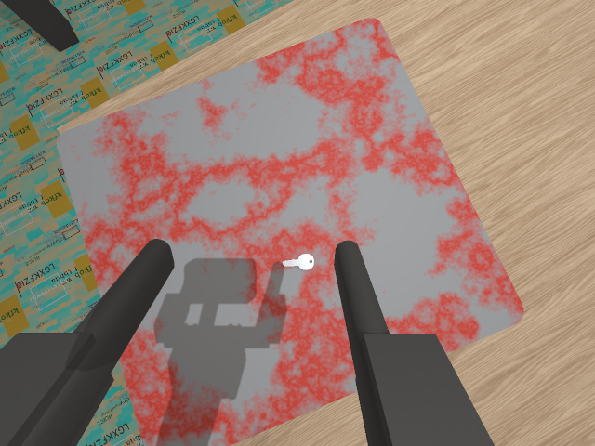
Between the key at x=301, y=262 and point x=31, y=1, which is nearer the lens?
The key at x=301, y=262
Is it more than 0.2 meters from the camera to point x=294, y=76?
Yes
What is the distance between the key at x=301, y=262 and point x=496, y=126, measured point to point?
0.312 meters
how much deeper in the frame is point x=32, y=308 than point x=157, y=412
0.789 meters
